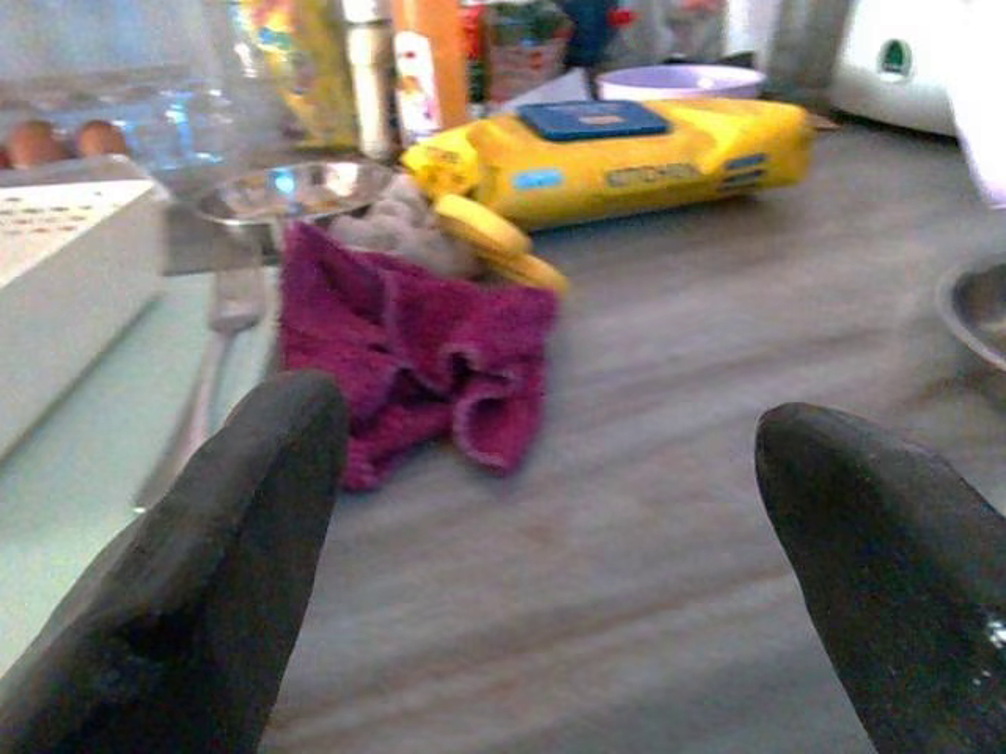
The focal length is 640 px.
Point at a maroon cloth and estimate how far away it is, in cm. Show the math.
Pixel: (431, 357)
Edges: (282, 349), (543, 389)
Span in pixels = sqrt((543 - 282)^2 + (389 - 349)^2) = 264 px
Actual span ≈ 9.8 cm
Distance from the camera = focal length * actual span / span in pixels = 640 * 9.8 / 264 = 23.8 cm
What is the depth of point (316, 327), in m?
0.240
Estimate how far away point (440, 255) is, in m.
0.313
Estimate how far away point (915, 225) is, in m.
0.393
